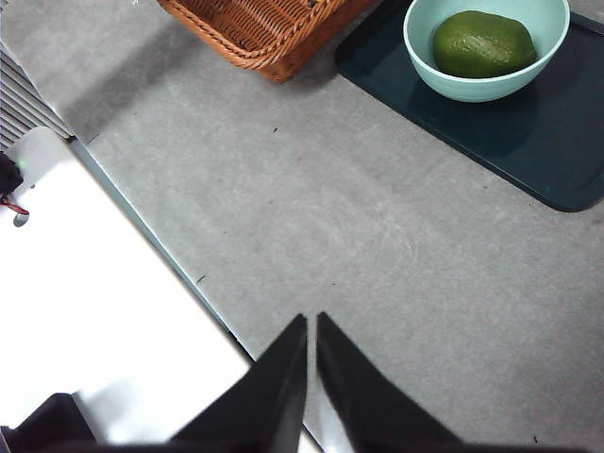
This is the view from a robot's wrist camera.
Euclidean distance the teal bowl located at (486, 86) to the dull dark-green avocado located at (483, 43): 1.5 inches
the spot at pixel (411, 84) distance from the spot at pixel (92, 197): 13.0 inches
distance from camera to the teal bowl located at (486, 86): 12.3 inches
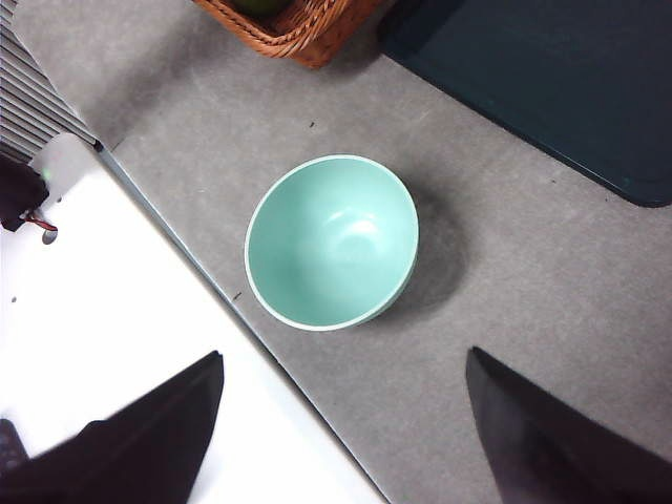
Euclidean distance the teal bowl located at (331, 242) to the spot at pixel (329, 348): 3.1 inches
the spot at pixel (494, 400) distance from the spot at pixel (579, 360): 8.5 inches
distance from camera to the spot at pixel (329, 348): 13.4 inches
